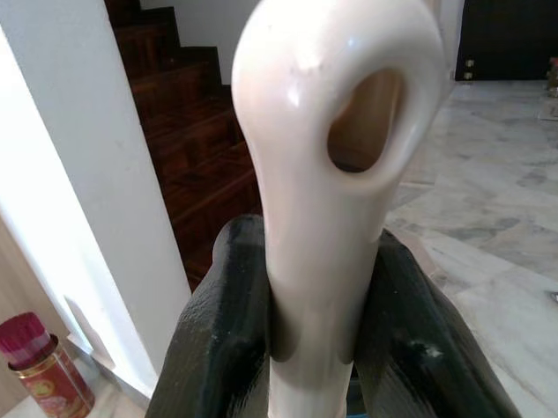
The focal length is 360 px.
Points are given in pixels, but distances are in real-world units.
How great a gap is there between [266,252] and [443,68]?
4.7 centimetres

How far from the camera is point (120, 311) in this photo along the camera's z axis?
70.5 cm

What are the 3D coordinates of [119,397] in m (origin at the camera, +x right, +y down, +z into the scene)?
(-0.431, 0.509, 0.972)

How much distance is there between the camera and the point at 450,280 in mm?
1193

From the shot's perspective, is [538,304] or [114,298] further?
[538,304]

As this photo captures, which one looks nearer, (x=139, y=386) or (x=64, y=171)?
(x=64, y=171)

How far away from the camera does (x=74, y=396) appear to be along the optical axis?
0.901 meters

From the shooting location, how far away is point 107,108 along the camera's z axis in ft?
1.837

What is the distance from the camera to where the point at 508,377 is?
2.882ft

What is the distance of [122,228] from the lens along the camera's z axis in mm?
632

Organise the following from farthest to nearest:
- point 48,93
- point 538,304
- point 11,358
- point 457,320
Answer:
point 538,304 → point 11,358 → point 48,93 → point 457,320

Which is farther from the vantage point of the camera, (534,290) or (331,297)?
(534,290)

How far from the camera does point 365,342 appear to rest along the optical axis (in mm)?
69

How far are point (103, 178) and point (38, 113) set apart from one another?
0.131m

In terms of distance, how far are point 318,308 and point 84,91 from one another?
579 mm

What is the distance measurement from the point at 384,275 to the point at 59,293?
1.038m

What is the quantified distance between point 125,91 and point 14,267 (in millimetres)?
644

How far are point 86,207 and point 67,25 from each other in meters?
0.259

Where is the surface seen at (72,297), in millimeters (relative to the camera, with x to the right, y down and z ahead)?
(-488, 209, 853)

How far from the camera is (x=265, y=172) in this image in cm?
5.8

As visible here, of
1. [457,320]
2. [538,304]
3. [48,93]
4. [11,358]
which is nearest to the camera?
[457,320]

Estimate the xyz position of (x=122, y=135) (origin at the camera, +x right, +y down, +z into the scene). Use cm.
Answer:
(-25.8, -12.0, 59.0)

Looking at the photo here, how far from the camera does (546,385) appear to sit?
2.799ft
